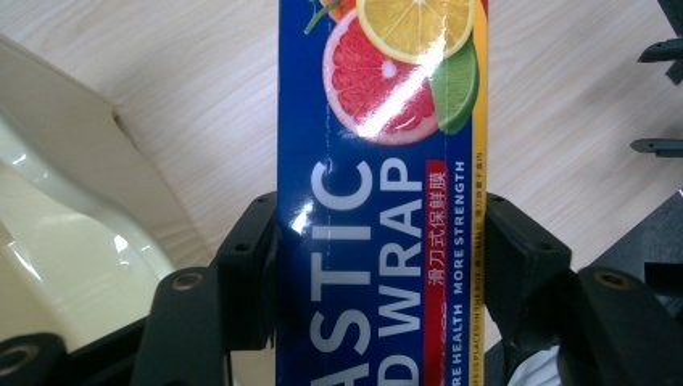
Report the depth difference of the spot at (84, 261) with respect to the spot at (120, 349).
~245 millimetres.
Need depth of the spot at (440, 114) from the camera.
~86 millimetres.
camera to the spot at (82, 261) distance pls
~307 millimetres.
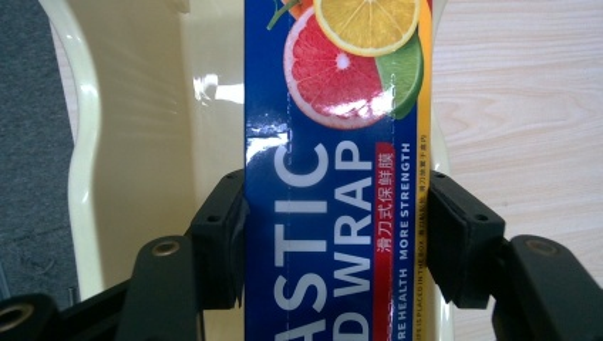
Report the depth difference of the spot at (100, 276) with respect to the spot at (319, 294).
~44 millimetres.
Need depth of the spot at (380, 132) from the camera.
~86 millimetres.
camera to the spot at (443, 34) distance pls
~299 millimetres.
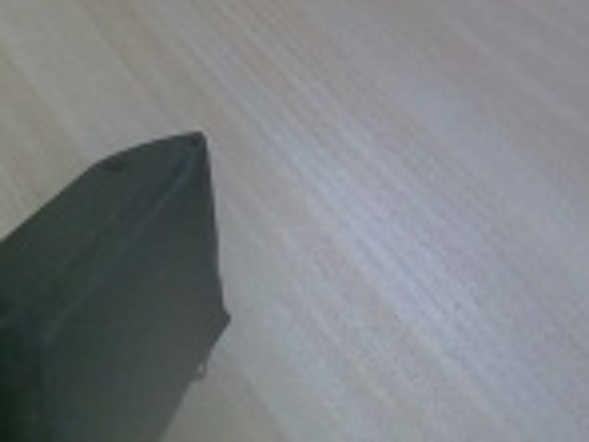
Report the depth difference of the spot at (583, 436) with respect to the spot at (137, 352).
~57 millimetres.
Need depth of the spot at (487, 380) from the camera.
~151 millimetres.
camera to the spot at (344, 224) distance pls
~173 millimetres.
